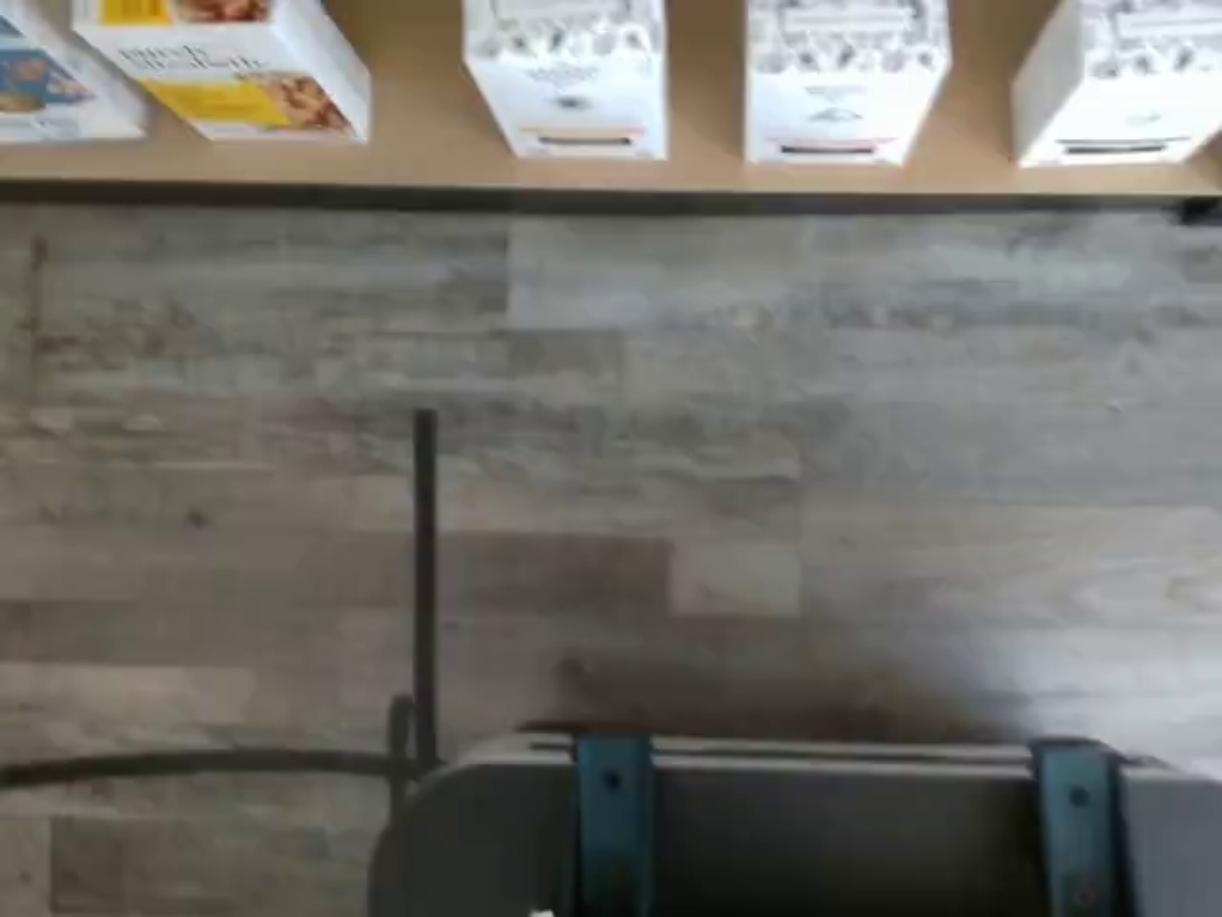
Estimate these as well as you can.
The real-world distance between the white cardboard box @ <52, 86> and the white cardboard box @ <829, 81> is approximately 558 mm.
